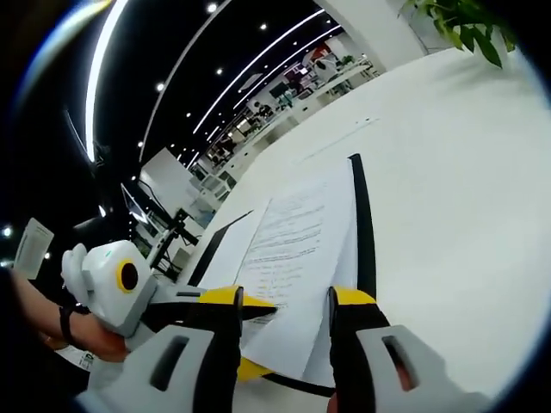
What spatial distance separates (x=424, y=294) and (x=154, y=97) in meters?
4.05

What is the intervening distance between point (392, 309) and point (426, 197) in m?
0.11

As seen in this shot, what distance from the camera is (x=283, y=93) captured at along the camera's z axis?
15.932 ft

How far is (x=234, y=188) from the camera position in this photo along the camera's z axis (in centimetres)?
88.9

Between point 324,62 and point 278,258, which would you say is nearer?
point 278,258

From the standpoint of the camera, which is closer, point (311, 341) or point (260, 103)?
point (311, 341)

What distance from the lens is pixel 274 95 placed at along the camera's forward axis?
4944 millimetres

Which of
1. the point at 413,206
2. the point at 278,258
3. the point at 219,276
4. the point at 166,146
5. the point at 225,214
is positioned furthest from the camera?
the point at 166,146

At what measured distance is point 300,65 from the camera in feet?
12.37

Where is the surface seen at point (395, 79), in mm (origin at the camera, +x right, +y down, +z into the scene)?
(415, -482, 439)

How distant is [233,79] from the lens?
4.07m

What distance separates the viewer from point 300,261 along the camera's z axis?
19.4 cm

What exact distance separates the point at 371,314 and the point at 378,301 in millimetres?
57

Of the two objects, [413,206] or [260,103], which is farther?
[260,103]

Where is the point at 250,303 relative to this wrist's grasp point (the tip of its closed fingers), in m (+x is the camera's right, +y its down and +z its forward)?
(-0.036, 0.031, 0.038)

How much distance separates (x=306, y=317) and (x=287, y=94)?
598.1 cm

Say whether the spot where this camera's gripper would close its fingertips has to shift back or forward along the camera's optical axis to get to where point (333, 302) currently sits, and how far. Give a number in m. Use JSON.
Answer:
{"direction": "back", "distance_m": 0.039}

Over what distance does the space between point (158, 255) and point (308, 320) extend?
611 millimetres

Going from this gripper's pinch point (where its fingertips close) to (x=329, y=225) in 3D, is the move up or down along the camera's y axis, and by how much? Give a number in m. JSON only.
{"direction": "up", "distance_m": 0.045}

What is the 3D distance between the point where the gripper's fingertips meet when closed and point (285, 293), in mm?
52

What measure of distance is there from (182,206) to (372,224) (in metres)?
4.59

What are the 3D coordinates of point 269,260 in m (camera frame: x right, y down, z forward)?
(-0.017, 0.066, 0.236)

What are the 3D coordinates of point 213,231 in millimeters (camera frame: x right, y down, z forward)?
(-249, 73, 622)

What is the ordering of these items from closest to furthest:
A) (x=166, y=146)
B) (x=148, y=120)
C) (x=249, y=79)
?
(x=148, y=120) → (x=166, y=146) → (x=249, y=79)

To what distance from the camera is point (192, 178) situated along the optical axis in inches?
147.25

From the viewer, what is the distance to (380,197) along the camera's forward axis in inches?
7.30

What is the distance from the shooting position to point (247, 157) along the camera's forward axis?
2.67 metres
